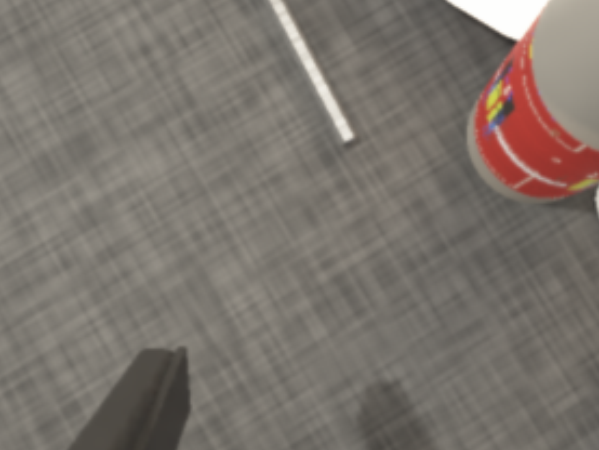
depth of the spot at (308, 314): 25.2 cm
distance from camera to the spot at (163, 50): 26.2 cm
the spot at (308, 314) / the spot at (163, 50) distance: 10.4 cm
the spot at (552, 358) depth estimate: 24.6 cm
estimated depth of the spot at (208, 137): 25.9 cm
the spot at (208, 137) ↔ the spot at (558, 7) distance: 13.8 cm
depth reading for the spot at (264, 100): 25.9 cm
